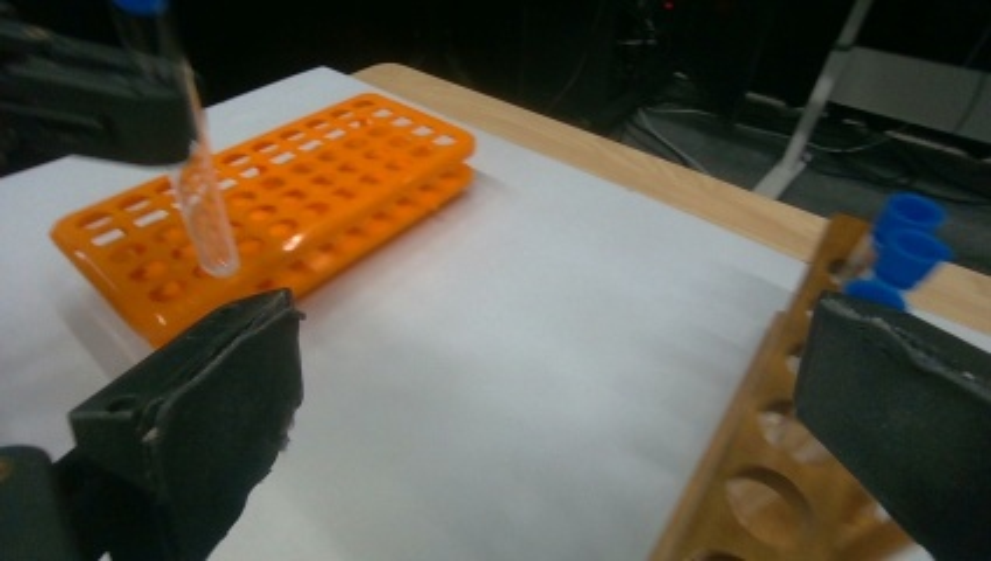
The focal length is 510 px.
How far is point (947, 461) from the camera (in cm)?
6.2
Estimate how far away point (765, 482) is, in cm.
14.8
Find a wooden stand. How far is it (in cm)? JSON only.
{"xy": [774, 506], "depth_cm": 14.3}
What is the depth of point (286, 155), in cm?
35.4
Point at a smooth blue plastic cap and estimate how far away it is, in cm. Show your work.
Pixel: (912, 251)
Endpoints: (898, 288), (925, 234)
Span in the image = √((925 − 898)² + (288 − 234)²) = 60 px
True span ≈ 2.0 cm
Distance = focal length × true span ÷ span in the image = 510 × 2.0 ÷ 60 = 17.0 cm
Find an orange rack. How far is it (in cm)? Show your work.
Pixel: (335, 181)
Endpoints: (99, 290), (471, 137)
Span in the image = √((471 − 99)² + (290 − 137)²) = 402 px
True span ≈ 24.1 cm
Distance = focal length × true span ÷ span in the image = 510 × 24.1 ÷ 402 = 30.6 cm
